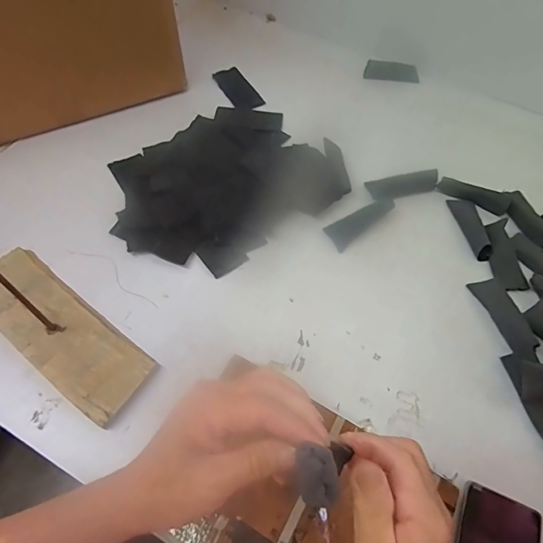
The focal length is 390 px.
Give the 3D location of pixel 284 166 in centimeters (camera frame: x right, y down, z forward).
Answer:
(1.9, -15.9, 59.4)

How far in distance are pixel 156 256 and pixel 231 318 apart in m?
0.13

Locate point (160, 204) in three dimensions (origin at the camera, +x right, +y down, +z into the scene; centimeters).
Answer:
(-15.9, -9.6, 56.0)

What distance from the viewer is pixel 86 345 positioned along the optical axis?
44.7cm

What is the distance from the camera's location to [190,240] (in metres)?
0.53

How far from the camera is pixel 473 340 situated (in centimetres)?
48.9

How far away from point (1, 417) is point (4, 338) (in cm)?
9.1

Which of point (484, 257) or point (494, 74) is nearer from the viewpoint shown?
point (484, 257)

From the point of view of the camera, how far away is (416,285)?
0.53 m

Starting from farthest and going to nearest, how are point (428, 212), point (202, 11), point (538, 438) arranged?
point (202, 11) → point (428, 212) → point (538, 438)

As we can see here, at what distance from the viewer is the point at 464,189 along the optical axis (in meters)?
0.61

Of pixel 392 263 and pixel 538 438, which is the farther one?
pixel 392 263

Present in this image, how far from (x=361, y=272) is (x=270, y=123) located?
321 millimetres

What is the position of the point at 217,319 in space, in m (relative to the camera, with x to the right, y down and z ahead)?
(-0.069, 0.061, 0.495)

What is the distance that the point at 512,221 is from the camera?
0.59 meters

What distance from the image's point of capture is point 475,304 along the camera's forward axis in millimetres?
521

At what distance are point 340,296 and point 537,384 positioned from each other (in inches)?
9.32

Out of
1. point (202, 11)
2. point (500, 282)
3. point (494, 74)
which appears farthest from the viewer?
point (202, 11)

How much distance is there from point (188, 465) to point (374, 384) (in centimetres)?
30.9

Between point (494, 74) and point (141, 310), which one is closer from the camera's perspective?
point (141, 310)

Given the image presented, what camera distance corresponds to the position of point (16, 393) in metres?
0.44

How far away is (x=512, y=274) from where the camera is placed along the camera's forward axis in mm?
532

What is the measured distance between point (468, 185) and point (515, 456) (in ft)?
1.28
